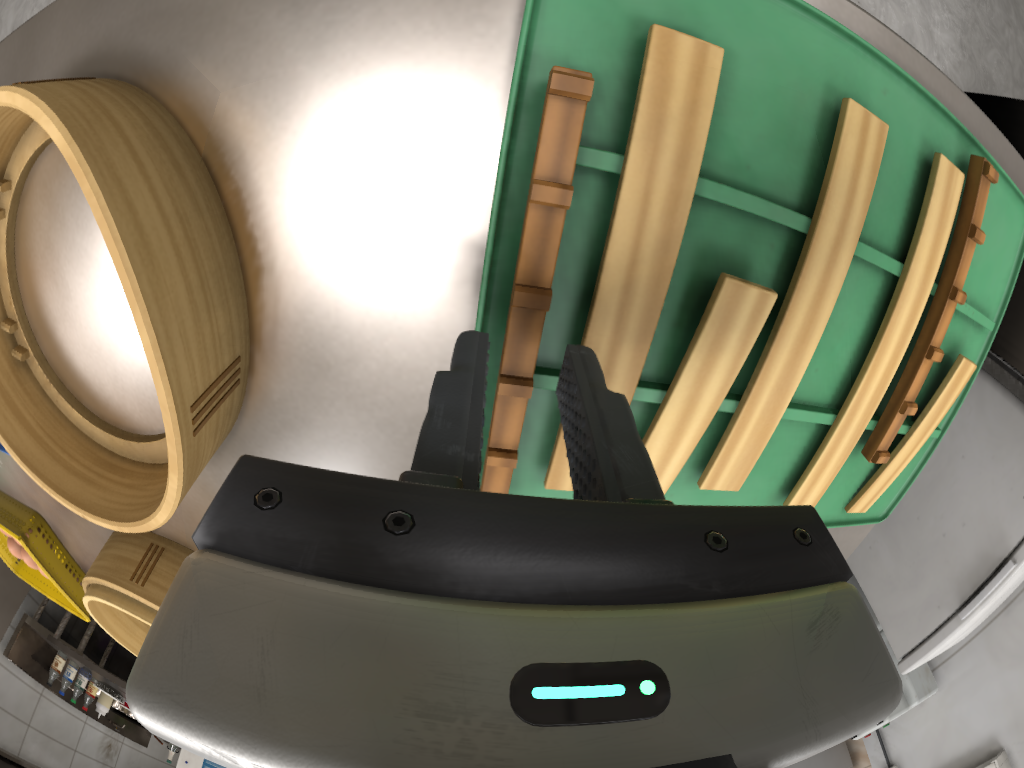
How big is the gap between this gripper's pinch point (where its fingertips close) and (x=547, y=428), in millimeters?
76

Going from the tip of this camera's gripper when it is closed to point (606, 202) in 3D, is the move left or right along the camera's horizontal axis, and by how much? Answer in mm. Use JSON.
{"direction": "right", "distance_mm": 34}

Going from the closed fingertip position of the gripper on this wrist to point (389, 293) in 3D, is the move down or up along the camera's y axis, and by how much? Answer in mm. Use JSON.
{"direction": "up", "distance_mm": 33}

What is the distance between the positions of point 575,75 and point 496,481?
0.181m

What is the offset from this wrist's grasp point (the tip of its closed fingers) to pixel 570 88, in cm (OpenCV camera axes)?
(1.5, -9.0, -3.4)

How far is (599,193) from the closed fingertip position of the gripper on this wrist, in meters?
0.076

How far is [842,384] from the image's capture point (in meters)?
0.209

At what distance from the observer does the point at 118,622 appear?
0.304 metres

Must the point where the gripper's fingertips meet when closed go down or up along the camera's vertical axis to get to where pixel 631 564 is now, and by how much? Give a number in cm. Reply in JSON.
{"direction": "down", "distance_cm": 3.4}

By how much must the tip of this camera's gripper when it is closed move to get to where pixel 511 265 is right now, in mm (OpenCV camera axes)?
(-4, -42, 24)

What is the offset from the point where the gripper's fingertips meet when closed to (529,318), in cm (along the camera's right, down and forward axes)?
(0.3, -1.8, 1.5)

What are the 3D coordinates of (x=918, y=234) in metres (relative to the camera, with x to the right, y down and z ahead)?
(0.217, -0.080, 0.147)

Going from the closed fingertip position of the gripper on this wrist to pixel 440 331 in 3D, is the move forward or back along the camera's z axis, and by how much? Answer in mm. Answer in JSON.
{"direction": "forward", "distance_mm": 43}

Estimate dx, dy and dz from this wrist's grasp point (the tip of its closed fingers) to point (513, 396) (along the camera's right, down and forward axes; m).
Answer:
(-0.004, 0.013, 0.028)

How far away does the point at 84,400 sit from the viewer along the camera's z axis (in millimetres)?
214

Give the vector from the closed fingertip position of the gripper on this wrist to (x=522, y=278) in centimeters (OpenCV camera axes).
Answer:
(0.0, -3.2, 0.6)

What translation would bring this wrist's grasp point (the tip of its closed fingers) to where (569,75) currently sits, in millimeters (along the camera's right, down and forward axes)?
(15, -94, -37)

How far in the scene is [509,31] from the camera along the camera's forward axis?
128 millimetres
